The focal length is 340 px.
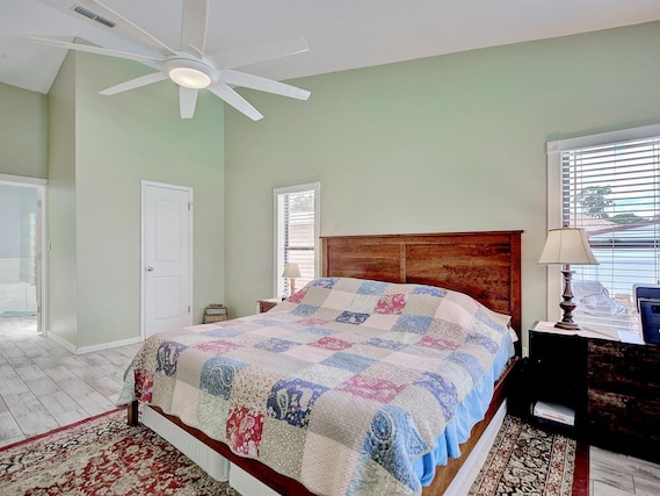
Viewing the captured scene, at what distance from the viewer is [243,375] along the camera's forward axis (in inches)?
63.5

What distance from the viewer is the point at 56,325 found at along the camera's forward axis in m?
4.34

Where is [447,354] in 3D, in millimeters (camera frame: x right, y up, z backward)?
(671, -613, -1969)

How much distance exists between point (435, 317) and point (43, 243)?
521cm

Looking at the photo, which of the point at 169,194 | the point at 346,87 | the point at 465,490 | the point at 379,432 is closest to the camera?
the point at 379,432

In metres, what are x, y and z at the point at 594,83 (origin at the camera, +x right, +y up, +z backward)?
(1.98, 1.23, -2.60)

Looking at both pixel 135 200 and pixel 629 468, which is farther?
pixel 135 200

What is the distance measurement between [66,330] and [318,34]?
4372 mm

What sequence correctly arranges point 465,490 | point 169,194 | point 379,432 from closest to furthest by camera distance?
point 379,432 → point 465,490 → point 169,194

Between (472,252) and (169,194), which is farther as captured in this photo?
(169,194)

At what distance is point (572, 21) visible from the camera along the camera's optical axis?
2.51m

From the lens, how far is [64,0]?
2873mm

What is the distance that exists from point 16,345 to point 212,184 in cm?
320

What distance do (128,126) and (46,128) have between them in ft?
4.72

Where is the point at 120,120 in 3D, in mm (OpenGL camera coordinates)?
(-2586, 1570, -4108)

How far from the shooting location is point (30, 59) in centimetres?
391

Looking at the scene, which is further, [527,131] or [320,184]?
[320,184]

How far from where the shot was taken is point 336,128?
12.8 ft

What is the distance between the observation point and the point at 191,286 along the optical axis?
487cm

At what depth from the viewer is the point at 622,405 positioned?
209 centimetres

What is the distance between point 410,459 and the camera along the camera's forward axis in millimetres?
1196

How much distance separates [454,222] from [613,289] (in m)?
1.24

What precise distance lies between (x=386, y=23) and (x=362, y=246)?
2.00m
